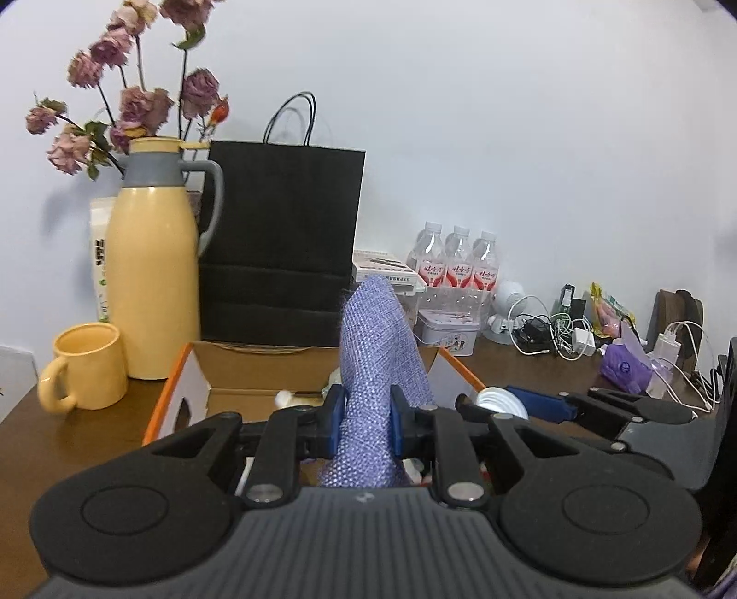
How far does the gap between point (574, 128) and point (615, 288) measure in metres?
0.47

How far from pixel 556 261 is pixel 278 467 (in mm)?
854

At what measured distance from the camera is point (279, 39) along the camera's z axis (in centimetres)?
49.2

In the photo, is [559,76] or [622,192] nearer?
[559,76]

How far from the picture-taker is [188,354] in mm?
348

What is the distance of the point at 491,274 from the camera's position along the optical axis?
672 millimetres

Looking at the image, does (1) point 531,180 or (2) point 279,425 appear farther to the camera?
(1) point 531,180

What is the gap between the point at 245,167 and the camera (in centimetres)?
48.3

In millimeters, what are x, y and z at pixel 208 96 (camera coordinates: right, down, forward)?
(-212, -283, 362)

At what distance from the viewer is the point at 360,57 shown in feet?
1.75

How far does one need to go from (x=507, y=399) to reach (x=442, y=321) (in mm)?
393

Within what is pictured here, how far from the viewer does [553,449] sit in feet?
0.25

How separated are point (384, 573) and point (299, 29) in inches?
29.16

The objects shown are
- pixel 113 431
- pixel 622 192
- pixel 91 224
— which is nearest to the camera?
pixel 113 431

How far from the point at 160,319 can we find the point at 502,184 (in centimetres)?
68.5

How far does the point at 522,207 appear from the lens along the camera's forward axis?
2.269 ft

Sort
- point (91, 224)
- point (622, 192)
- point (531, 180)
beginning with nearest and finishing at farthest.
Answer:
point (91, 224), point (531, 180), point (622, 192)

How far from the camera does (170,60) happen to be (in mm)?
457

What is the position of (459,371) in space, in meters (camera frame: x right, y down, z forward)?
(0.115, 0.078, 0.409)

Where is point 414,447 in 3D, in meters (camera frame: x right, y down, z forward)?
(0.014, 0.042, 0.096)

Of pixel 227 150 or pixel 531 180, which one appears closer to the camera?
pixel 227 150

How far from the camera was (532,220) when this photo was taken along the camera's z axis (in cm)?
70.6

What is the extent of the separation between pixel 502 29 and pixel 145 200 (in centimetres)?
79.1
